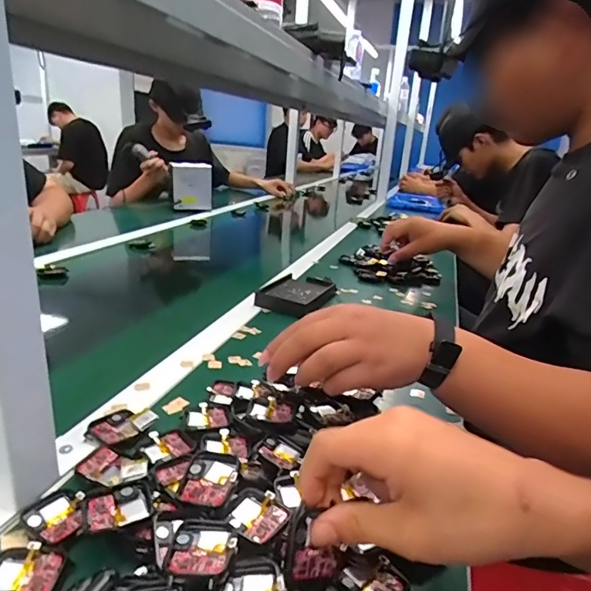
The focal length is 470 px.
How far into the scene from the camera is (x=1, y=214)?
273 millimetres

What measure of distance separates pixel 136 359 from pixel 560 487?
6.996ft

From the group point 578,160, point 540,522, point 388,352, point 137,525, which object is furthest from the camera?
point 578,160

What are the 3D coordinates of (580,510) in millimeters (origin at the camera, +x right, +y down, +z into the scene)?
(152, 115, 250)

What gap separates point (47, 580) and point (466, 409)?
13.71 inches

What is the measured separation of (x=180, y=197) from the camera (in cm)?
153.0

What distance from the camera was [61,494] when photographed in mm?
333

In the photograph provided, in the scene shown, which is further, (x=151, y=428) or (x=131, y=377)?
(x=131, y=377)

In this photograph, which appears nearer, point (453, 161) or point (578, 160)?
point (578, 160)

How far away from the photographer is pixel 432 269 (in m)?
1.000

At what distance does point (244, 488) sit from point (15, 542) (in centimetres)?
15.1

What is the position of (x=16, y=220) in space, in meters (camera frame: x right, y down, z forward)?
(-0.170, -0.046, 0.284)

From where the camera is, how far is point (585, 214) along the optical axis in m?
0.530

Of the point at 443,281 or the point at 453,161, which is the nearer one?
the point at 443,281

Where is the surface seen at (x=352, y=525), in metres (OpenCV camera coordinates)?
(0.032, 0.128, 0.259)

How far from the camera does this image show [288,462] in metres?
0.371

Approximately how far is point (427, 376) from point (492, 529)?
199 millimetres

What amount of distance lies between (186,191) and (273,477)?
131.1 cm

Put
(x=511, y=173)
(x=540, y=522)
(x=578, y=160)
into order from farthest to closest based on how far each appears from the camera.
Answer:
(x=511, y=173), (x=578, y=160), (x=540, y=522)

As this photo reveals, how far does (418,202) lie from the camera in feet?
6.702

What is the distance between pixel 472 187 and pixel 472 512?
1.625 meters

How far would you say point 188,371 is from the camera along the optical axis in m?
0.531

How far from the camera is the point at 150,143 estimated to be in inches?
71.75
